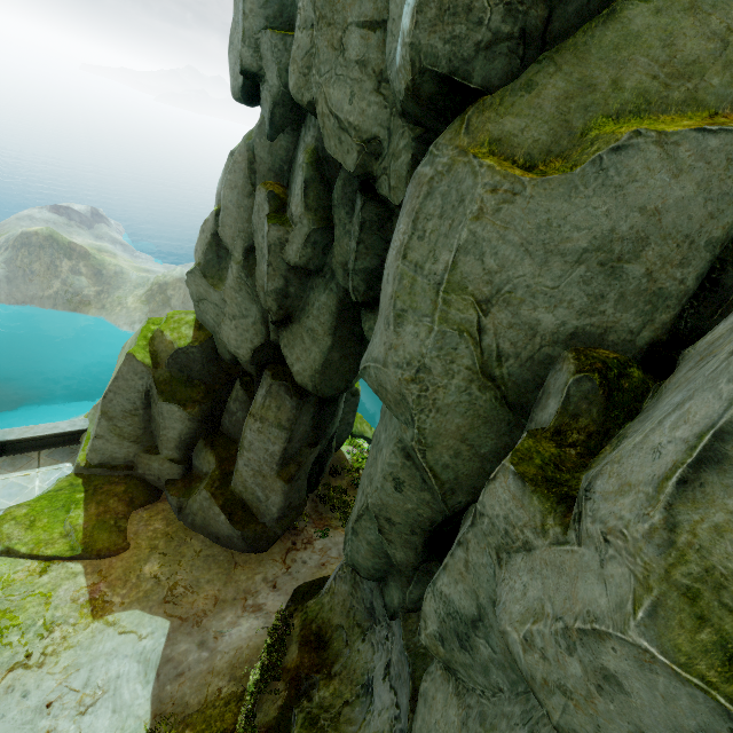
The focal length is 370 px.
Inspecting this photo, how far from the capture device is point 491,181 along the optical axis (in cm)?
316

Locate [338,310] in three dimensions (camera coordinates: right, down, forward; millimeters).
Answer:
(-693, -1372, 9055)

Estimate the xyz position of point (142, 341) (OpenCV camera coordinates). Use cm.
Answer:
(-837, -92, 1370)

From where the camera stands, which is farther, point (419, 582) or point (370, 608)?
point (370, 608)

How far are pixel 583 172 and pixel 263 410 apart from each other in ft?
37.1

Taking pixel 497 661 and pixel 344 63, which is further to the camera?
pixel 344 63

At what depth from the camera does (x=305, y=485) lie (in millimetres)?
14000

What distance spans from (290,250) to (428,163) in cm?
579

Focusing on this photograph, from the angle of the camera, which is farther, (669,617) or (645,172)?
(645,172)

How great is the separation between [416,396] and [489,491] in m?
1.19

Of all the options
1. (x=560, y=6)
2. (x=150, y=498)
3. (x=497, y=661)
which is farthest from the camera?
(x=150, y=498)

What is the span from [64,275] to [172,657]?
46762 mm

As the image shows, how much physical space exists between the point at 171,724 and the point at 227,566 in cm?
428

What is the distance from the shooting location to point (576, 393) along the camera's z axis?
3107mm

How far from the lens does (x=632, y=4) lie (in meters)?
3.27

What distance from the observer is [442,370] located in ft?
12.0

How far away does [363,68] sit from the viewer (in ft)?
17.5

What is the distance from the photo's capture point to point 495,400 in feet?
12.4

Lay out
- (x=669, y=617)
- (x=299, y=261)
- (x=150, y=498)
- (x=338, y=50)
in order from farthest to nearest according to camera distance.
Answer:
(x=150, y=498), (x=299, y=261), (x=338, y=50), (x=669, y=617)

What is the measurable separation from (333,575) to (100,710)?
7.32 m

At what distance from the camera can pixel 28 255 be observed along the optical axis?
40.7 meters

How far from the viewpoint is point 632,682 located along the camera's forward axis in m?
1.68

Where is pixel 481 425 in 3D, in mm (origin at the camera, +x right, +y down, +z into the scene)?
(1202, 616, 3828)
